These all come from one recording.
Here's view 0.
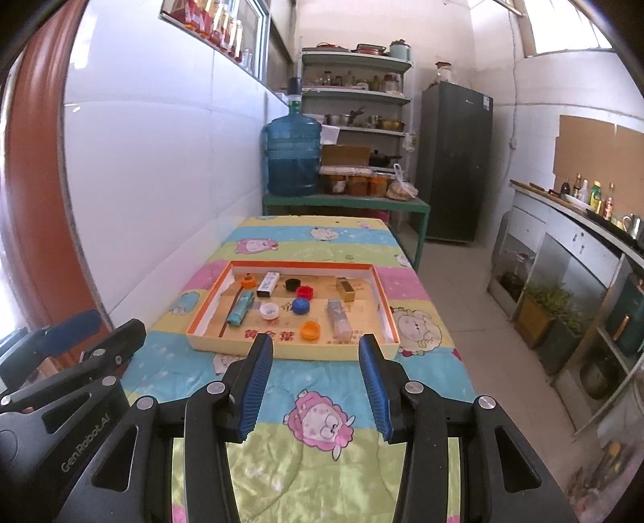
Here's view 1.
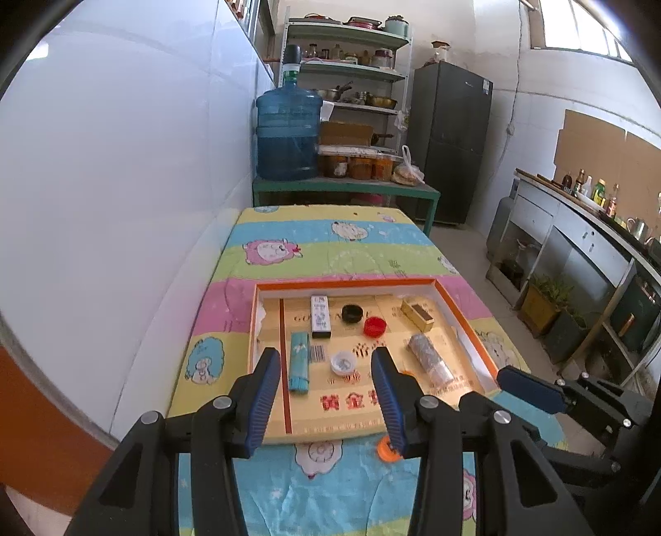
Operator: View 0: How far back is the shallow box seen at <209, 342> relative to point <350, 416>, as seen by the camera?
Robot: 62 millimetres.
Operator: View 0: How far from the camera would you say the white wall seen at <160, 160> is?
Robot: 355 millimetres.
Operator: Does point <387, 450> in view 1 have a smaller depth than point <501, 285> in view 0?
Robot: Yes.
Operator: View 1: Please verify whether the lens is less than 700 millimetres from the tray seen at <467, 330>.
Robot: Yes.
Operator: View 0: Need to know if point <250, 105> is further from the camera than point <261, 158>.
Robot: No.
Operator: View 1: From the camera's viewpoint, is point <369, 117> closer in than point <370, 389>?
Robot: No.
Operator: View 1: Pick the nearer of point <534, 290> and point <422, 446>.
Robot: Point <422, 446>.
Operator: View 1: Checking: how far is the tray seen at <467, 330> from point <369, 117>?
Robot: 2208 millimetres.
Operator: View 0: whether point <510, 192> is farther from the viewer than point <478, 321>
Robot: Yes.
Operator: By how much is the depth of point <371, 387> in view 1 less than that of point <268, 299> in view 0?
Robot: 163 millimetres.
